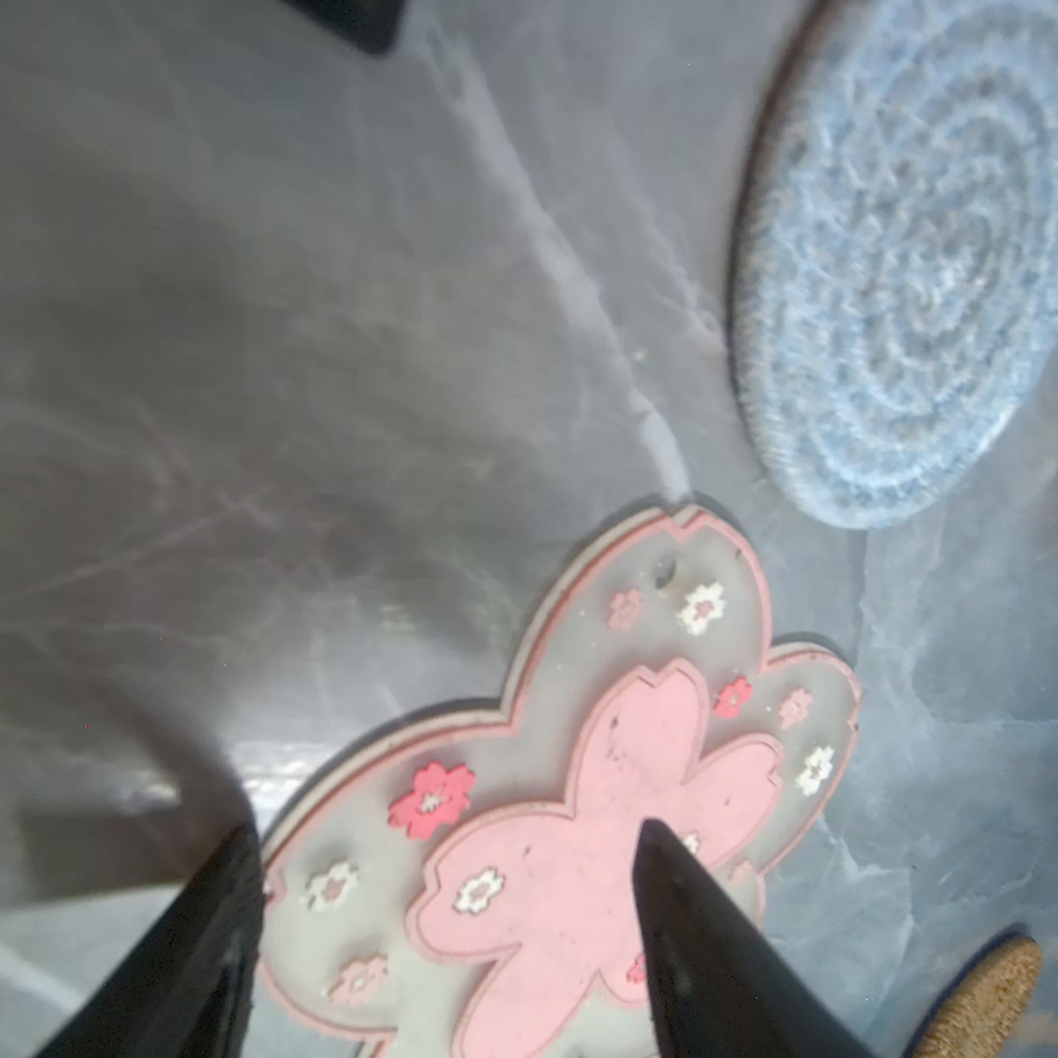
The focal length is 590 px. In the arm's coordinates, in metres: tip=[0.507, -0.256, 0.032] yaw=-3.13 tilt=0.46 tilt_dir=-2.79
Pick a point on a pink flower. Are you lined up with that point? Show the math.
Pink flower: pixel (438, 799)
Spot straight below the gripper: (419, 792)
Offset right in the picture ≈ 0.004 m
Offset up in the picture ≈ -0.003 m
Picture right, in the arm's axes = (cos(yaw), sin(yaw)) = (cos(-3.13), sin(-3.13)) = (-1.000, -0.012)
Picture up, in the arm's axes = (-sin(yaw), cos(yaw)) = (0.012, -1.000)
Move = offset right * picture right + offset up * picture up = 0.004 * (-1.000, -0.012) + (-0.003) * (0.012, -1.000) = (-0.004, 0.003) m
Target = tip + move = (0.507, -0.256) + (-0.004, 0.003) = (0.503, -0.253) m
Length of the move = sqrt((-0.004)^2 + 0.003^2) = 0.005 m
Lined up (within 0.02 m)? 0.005 < 0.02, so yes
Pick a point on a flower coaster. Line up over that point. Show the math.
Flower coaster: pixel (450, 901)
Spot straight below the gripper: (419, 792)
Offset right in the picture ≈ 0.006 m
Offset up in the picture ≈ -0.027 m
Picture right, in the arm's axes = (cos(yaw), sin(yaw)) = (cos(-3.13), sin(-3.13)) = (-1.000, -0.012)
Picture up, in the arm's axes = (-sin(yaw), cos(yaw)) = (0.012, -1.000)
Move = offset right * picture right + offset up * picture up = 0.006 * (-1.000, -0.012) + (-0.027) * (0.012, -1.000) = (-0.006, 0.027) m
Target = tip + move = (0.507, -0.256) + (-0.006, 0.027) = (0.501, -0.229) m
Length of the move = sqrt((-0.006)^2 + 0.027^2) = 0.028 m
Lined up before moving (within 0.02 m)? 0.028 >= 0.02, so no
